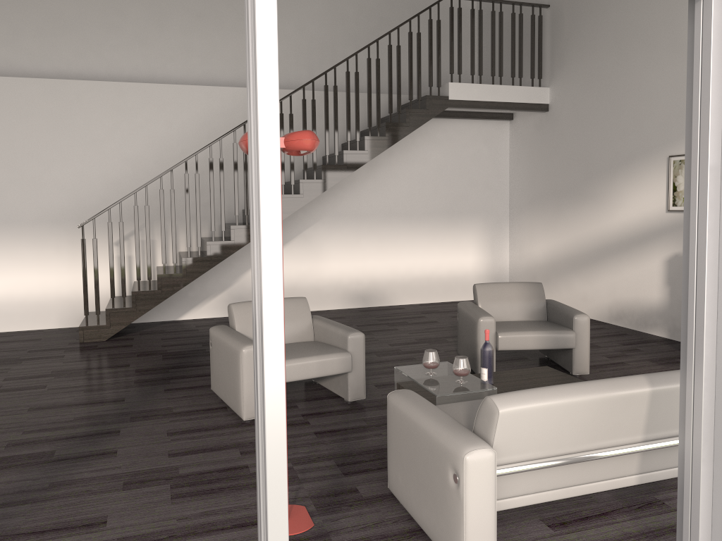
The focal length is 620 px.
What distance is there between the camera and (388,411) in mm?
3087

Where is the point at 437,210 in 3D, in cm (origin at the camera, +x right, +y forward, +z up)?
(112, 912, 52)

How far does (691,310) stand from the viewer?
2213 mm

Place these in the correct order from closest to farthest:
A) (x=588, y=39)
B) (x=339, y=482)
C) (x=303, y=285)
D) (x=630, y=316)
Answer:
(x=339, y=482)
(x=630, y=316)
(x=588, y=39)
(x=303, y=285)

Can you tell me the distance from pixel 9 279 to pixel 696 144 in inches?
296

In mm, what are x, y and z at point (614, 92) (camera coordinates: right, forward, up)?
(2946, 7263, 1788)

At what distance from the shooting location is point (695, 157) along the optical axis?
217 cm

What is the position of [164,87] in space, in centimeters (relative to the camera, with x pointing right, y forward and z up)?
(-246, 784, 199)

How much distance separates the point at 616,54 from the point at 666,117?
1.12 metres

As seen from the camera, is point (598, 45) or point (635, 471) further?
point (598, 45)

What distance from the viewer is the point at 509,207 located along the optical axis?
9.48 meters

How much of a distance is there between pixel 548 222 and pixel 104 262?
229 inches

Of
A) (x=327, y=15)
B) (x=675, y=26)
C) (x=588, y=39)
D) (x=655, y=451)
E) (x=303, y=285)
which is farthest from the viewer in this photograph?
(x=327, y=15)

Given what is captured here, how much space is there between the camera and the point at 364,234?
8.79 metres

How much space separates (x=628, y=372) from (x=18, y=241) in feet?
22.3

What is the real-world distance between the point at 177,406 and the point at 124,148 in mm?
4253

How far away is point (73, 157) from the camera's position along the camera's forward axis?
756 centimetres

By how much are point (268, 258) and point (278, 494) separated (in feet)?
2.03

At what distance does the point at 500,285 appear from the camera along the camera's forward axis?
5802 mm

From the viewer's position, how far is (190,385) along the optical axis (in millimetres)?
5118

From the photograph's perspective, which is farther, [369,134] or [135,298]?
[369,134]

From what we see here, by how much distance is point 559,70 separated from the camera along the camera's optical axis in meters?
8.22

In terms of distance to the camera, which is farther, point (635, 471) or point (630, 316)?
point (630, 316)
